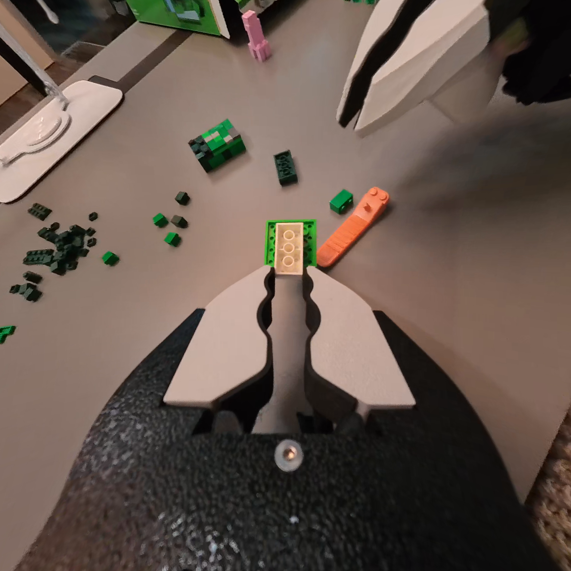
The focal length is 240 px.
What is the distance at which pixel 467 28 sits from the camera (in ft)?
0.29

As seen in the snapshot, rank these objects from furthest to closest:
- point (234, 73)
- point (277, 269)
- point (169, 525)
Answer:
point (234, 73) → point (277, 269) → point (169, 525)

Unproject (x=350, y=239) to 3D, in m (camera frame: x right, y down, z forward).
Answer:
(0.047, -0.034, 0.175)

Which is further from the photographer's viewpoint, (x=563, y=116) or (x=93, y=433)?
(x=563, y=116)

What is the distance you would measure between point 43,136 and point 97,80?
14.8 centimetres

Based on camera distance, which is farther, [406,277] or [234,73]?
[234,73]

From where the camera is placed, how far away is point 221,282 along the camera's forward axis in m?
0.20

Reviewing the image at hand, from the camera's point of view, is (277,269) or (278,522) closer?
(278,522)

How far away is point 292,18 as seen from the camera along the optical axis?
329 millimetres

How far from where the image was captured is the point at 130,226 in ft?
0.81

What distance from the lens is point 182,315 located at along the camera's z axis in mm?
192

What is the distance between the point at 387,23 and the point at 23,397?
13.74 inches

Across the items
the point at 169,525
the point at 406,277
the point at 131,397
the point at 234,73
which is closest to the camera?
the point at 169,525

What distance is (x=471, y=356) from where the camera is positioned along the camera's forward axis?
135mm

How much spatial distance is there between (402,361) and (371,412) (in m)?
0.02

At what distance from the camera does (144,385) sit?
0.219 feet

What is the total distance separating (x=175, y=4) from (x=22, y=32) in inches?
141.25

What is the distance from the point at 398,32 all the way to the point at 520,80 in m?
0.06

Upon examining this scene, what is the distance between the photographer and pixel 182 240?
22.3 cm

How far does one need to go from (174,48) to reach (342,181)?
0.41 metres

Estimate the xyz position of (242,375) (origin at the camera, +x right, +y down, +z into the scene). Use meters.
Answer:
(-0.012, 0.026, 0.070)

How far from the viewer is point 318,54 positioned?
0.28 metres

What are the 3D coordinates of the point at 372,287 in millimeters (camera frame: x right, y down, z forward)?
(59, 1, 164)
